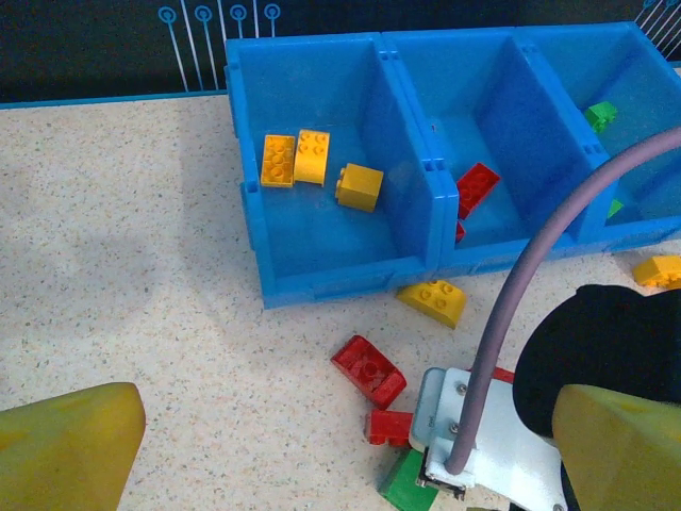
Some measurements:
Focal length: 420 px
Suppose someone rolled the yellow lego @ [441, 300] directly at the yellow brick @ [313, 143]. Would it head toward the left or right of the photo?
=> left
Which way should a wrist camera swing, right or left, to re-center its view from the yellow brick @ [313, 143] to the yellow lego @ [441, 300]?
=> right
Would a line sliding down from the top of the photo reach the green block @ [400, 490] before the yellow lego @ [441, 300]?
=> no
